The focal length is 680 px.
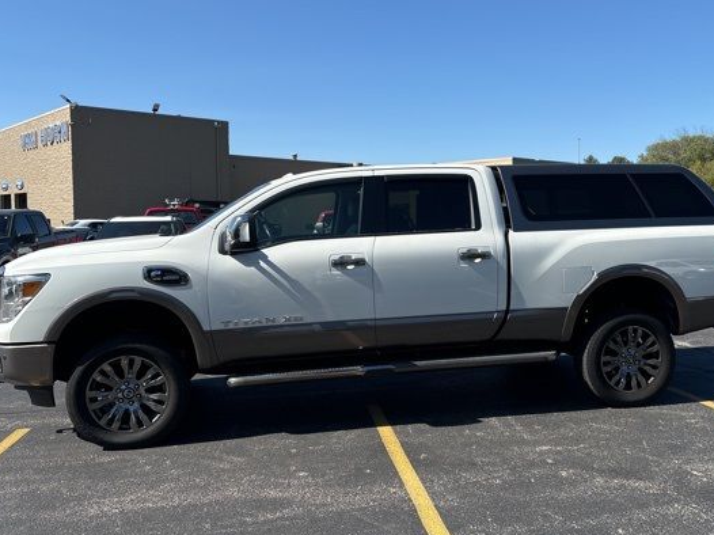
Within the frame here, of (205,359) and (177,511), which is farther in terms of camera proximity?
(205,359)

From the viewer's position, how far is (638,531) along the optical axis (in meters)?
3.60

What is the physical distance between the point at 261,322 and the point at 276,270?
411 mm

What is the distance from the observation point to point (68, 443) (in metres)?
5.40

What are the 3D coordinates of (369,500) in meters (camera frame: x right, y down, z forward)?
(0.08, 1.41, 4.12)

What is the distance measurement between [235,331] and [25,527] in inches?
73.0

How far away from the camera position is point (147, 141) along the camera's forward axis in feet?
116

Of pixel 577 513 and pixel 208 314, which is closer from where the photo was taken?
pixel 577 513

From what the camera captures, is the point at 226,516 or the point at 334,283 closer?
the point at 226,516

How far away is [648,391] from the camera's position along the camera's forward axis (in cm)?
578

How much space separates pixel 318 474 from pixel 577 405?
8.59 feet

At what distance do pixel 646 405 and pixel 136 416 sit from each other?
4227 mm

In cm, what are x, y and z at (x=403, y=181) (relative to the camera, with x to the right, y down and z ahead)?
(39, -71, 559)

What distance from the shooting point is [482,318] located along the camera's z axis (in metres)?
5.49

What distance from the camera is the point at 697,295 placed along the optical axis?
19.0 ft

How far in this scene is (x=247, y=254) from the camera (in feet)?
17.0

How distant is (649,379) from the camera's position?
582 centimetres

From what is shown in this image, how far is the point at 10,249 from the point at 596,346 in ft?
36.3

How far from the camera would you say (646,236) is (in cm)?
569

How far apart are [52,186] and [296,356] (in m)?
33.2

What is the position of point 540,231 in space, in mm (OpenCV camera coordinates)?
(1533, -300, 5587)
